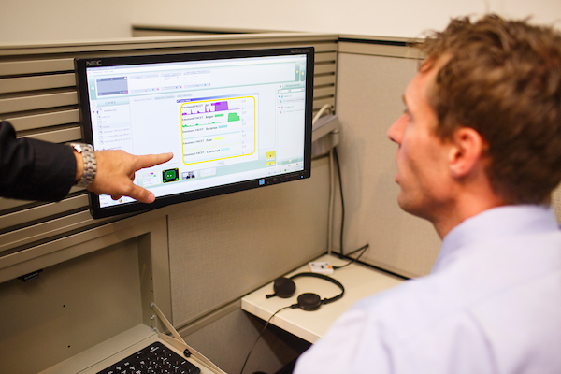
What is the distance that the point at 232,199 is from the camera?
3.78 ft

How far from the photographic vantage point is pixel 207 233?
44.0 inches

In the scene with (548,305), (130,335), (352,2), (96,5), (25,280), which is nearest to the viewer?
(548,305)

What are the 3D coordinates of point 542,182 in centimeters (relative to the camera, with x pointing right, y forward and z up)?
(34, 60, 1)

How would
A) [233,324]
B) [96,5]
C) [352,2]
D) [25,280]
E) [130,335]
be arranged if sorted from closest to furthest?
1. [25,280]
2. [130,335]
3. [233,324]
4. [352,2]
5. [96,5]

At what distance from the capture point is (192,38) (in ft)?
3.24

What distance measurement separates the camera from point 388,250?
4.49 feet

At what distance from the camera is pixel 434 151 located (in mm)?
665

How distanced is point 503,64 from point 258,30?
105 cm

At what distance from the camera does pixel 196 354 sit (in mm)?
963

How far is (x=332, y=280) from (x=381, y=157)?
1.21 feet

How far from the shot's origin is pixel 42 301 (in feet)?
3.02

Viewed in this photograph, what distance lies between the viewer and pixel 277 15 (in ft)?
6.41

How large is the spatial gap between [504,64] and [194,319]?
2.93 feet

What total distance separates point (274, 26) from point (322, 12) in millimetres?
256

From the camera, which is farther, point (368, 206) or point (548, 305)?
point (368, 206)

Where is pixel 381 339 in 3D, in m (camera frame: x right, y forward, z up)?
(0.11, 0.52, -0.17)

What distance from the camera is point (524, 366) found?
51 cm

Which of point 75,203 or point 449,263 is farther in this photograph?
point 75,203

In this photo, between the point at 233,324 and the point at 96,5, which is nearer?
the point at 233,324

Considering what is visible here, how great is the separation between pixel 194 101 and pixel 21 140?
32 centimetres

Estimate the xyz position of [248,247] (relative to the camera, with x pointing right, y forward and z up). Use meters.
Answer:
(-0.08, 1.23, -0.16)

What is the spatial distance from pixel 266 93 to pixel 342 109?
1.36 feet
